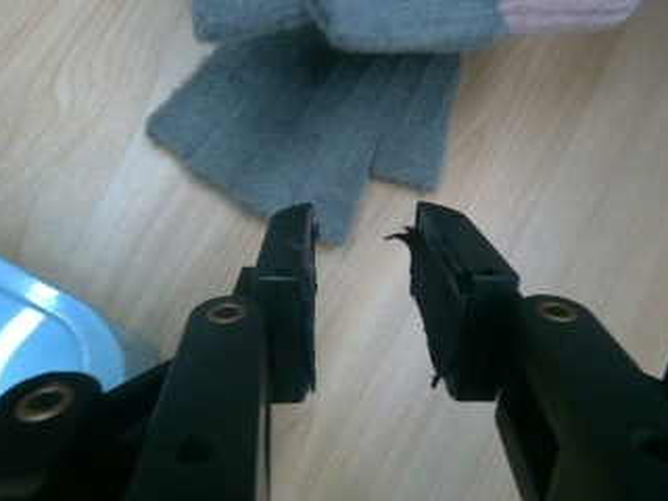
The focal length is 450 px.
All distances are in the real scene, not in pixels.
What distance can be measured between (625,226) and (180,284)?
19.7 cm

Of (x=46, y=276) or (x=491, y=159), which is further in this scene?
(x=491, y=159)

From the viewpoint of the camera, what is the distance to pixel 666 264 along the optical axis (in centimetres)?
20.6

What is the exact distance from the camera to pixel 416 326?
18.4cm

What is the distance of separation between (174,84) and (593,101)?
19.7cm

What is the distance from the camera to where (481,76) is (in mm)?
214

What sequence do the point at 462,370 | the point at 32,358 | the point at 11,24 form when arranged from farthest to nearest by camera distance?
the point at 11,24, the point at 32,358, the point at 462,370

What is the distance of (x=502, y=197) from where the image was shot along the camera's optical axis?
201 millimetres

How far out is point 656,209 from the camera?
0.693 ft

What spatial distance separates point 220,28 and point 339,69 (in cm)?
6.5

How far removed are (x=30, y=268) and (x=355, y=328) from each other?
12.6 cm

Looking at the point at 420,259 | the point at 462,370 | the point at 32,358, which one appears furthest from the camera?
the point at 32,358

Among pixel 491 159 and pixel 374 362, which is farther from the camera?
pixel 491 159

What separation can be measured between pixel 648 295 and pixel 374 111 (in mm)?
147

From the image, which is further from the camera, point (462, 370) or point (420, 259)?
point (420, 259)

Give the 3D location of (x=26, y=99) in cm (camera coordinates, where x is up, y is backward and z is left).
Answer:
(6.2, -18.3, 12.5)

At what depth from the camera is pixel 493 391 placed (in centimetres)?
8.5

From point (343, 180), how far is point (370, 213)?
0.018 meters

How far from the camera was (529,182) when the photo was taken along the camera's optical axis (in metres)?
0.205

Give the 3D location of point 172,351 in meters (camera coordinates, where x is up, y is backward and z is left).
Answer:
(-0.038, -0.169, 0.061)

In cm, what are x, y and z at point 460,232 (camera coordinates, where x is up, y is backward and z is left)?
(0.4, -9.4, -2.6)

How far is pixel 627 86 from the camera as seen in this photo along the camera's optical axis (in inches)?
8.83

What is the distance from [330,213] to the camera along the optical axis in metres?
0.182
